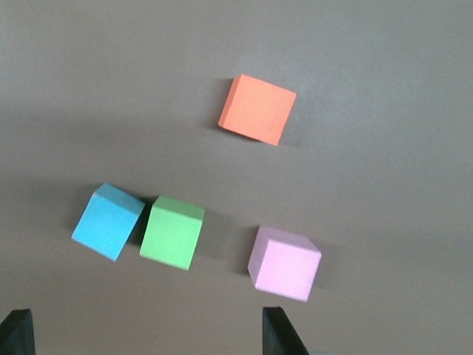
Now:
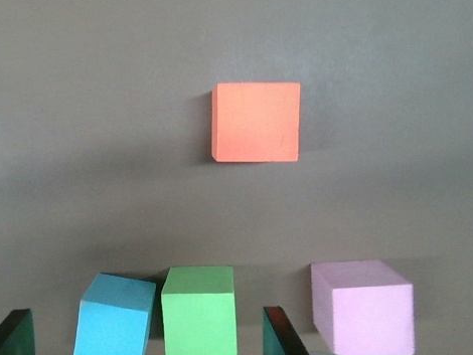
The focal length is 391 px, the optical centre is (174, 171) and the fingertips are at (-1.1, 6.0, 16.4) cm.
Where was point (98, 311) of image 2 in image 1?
[103, 203]
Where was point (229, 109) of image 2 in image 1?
[243, 94]
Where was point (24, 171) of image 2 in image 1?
[76, 89]
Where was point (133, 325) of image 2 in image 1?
[124, 222]
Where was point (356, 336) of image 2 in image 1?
[274, 276]
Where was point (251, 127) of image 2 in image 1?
[253, 111]
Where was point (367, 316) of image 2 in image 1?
[286, 265]
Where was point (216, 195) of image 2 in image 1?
[211, 153]
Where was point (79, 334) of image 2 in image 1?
[84, 215]
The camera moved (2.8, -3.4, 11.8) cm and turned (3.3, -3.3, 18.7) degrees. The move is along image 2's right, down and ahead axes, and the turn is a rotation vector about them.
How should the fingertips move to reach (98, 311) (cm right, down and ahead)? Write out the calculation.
Match in image 1: (103, 203)
Lens distortion: small
Without the rotation = (103, 203) rotated by (-3.3, 3.3, -18.7) degrees = (143, 243)
Shift in y = 243 − 311 = -68 px
Pixels from centre = 243 − 171 = 72 px
Depth = (focal length × move down − pixels from centre × move ahead) ÷ shift = (391 × (-3.4) − 72 × 11.8) ÷ (-68) = (-1329.4 − 849.6) ÷ (-68) = -2179 ÷ (-68) = 32.0 cm
Right of the camera = (x − centre x) × depth ÷ focal length = (98 − 174) × 32.0 ÷ 391 = -6.2 cm
Down from the camera = (y − centre y) × depth ÷ focal length = (311 − 171) × 32.0 ÷ 391 = 11.5 cm
From the fingertips = (right, down, depth) − fingertips = (-6.2, 11.5, 32.0) − (-1.1, 6.0, 16.4) = (-5.1, 5.5, 15.6) cm
Would closing now pinch that exact spot? no
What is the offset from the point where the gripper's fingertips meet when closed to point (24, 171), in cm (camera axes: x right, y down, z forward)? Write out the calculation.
Match in image 1: (76, 89)
Lens distortion: small
Without the rotation = (76, 89) rotated by (-3.3, 3.3, -18.7) degrees = (83, 144)
Shift in x = 83 − 24 = 59 px
Pixels from centre = 83 − 174 = -91 px
Depth = (focal length × move right − pixels from centre × move ahead) ÷ shift = (391 × 2.8 − (-91) × 11.8) ÷ 59 = (1094.8 − (-1073.8)) ÷ 59 = 2168.6 ÷ 59 = 36.8 cm
Right of the camera = (x − centre x) × depth ÷ focal length = (24 − 174) × 36.8 ÷ 391 = -14.1 cm
Down from the camera = (y − centre y) × depth ÷ focal length = (171 − 171) × 36.8 ÷ 391 = 0.0 cm
From the fingertips = (right, down, depth) − fingertips = (-14.1, 0.0, 36.8) − (-1.1, 6.0, 16.4) = (-13.0, -6.0, 20.4) cm
Would closing now pinch that exact spot? no
